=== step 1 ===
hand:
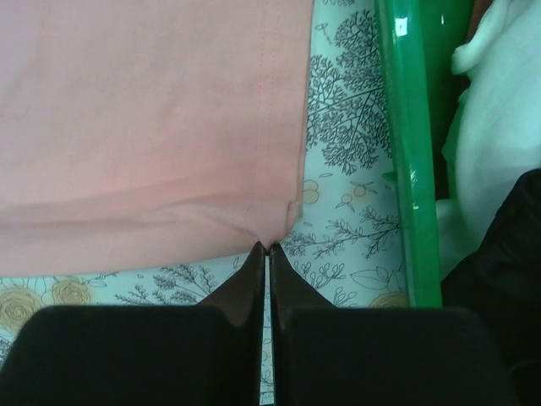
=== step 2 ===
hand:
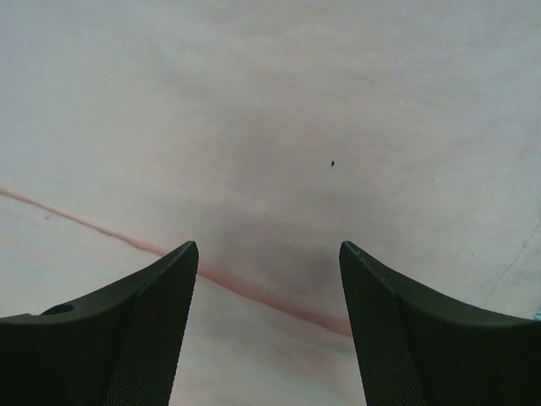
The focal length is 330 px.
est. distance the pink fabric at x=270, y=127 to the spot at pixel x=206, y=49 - 5 centimeters
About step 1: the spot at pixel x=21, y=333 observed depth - 3 centimeters
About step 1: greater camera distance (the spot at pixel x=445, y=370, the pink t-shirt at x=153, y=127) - the pink t-shirt at x=153, y=127
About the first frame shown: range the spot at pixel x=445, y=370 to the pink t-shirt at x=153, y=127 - 19 centimeters
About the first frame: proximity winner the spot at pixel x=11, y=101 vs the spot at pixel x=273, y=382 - the spot at pixel x=273, y=382
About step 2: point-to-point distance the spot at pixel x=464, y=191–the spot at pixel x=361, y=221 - 5 centimeters
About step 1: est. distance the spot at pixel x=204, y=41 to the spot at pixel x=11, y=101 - 11 centimeters
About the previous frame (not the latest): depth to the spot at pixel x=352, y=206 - 20 centimeters
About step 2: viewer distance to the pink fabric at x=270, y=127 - 17 centimeters
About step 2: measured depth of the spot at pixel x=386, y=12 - 15 centimeters
